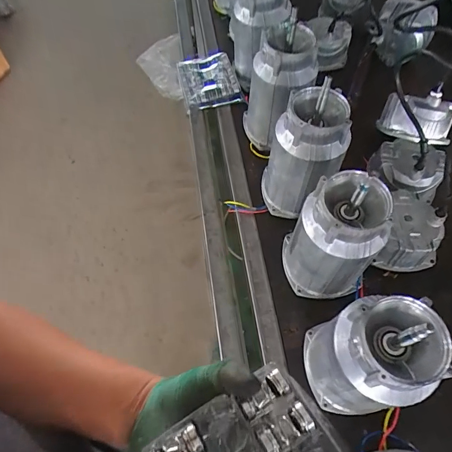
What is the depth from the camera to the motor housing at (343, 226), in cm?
52.4
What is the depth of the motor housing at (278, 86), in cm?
69.4
